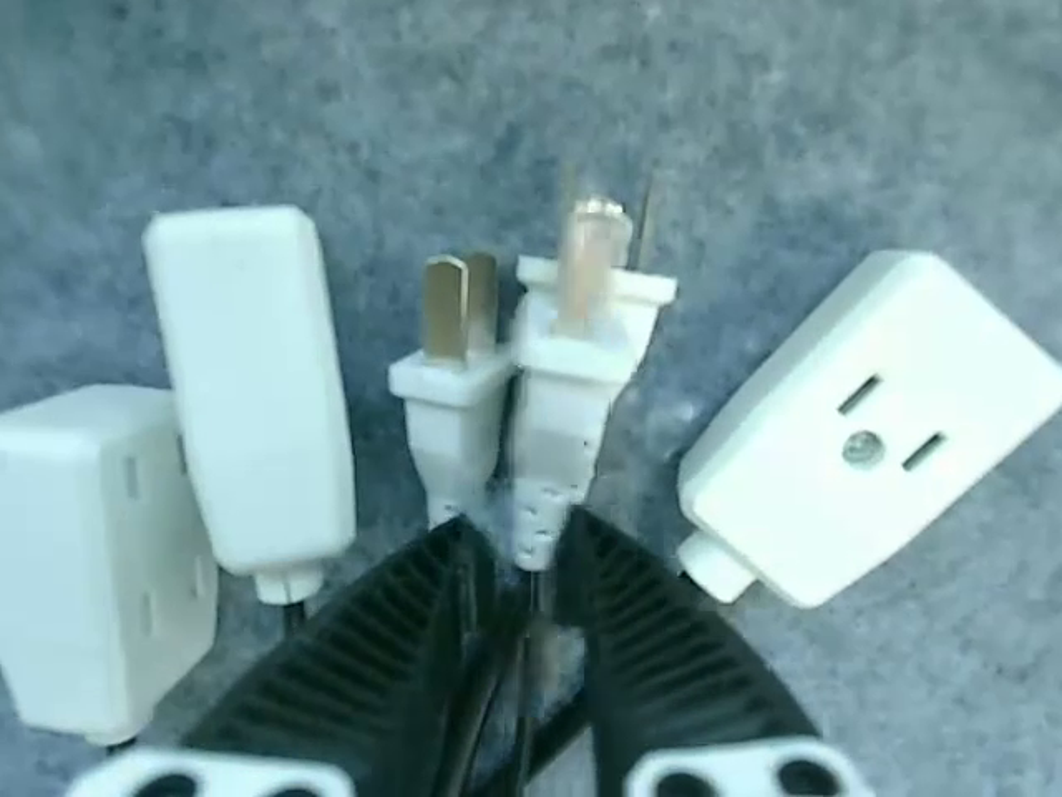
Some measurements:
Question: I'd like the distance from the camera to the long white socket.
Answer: It's roughly 10.1 cm from the lens.

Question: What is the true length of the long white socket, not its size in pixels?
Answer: around 6.1 cm

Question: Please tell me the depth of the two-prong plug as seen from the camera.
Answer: It's roughly 10.6 cm from the lens.

